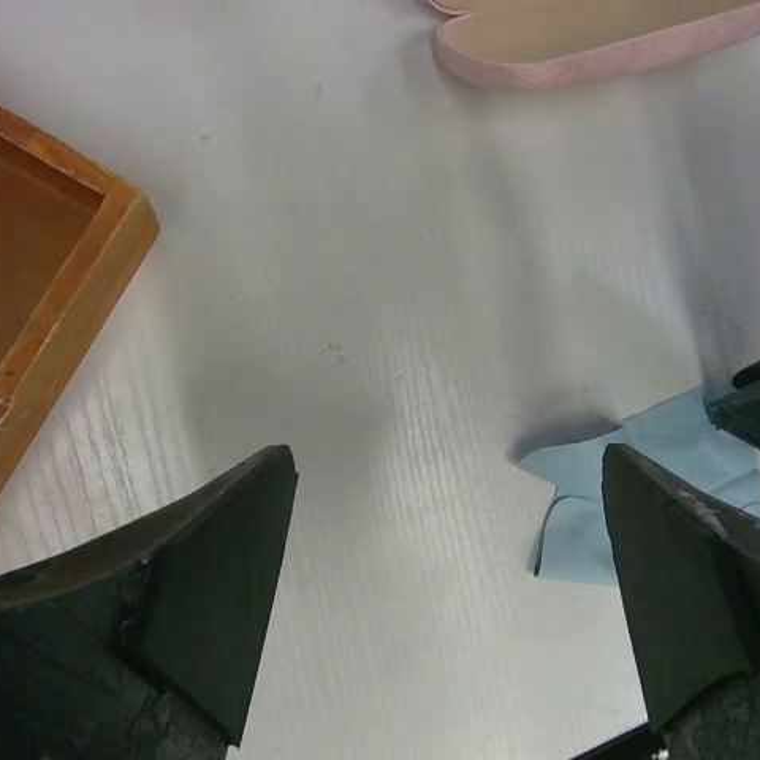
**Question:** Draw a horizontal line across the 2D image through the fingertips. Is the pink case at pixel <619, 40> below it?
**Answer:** No.

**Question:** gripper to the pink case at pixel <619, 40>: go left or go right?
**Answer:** Confirmed: right.

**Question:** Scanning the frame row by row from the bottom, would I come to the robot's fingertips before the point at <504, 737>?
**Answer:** No.

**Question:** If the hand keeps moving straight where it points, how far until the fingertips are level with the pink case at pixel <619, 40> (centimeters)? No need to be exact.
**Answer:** About 13 centimeters, forward only.

